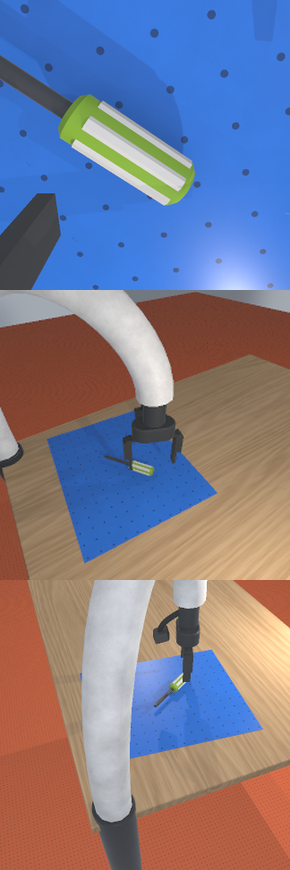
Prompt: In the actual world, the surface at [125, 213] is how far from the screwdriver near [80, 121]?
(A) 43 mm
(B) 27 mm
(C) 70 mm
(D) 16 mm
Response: C

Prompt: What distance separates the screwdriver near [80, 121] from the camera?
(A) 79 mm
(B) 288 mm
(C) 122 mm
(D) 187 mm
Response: C

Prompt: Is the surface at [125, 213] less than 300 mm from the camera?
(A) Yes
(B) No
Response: A

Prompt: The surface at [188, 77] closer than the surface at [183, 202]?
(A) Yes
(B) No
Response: A

